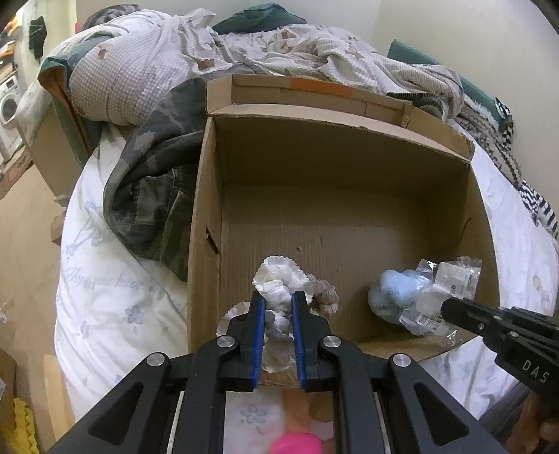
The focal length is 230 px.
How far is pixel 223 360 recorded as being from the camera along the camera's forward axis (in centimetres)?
6.9

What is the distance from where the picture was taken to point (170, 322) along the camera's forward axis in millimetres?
188

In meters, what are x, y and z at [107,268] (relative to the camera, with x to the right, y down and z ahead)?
(-0.195, 0.045, 0.205)

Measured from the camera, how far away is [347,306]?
8.61 inches

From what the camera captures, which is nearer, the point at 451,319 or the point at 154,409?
the point at 154,409

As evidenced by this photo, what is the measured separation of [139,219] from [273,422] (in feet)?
0.777

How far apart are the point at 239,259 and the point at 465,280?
204 mm

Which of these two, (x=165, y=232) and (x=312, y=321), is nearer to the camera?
(x=312, y=321)

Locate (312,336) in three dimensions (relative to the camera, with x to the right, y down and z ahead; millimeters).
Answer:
(13, 42, 82)

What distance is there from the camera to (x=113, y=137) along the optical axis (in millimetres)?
335

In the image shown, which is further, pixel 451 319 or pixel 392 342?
pixel 392 342

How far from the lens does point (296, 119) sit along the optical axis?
0.167m

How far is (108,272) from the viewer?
0.202 meters

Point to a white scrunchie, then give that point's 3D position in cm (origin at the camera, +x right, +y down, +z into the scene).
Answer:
(281, 287), at (0.1, 3.2, 11.9)

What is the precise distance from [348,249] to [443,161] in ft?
0.489

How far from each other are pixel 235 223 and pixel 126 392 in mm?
201

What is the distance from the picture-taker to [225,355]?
0.070 meters

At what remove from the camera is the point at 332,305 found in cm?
20.6
